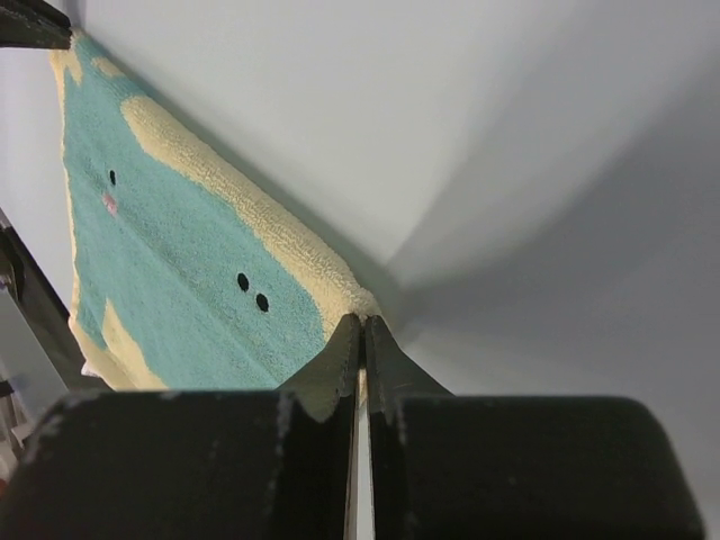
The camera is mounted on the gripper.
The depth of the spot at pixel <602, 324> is 4.6 inches.
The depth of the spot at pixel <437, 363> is 6.0 inches.
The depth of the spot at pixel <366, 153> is 5.7 inches.
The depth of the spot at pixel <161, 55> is 8.0 inches.
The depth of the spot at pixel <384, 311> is 6.2 inches.
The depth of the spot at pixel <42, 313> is 18.6 inches.
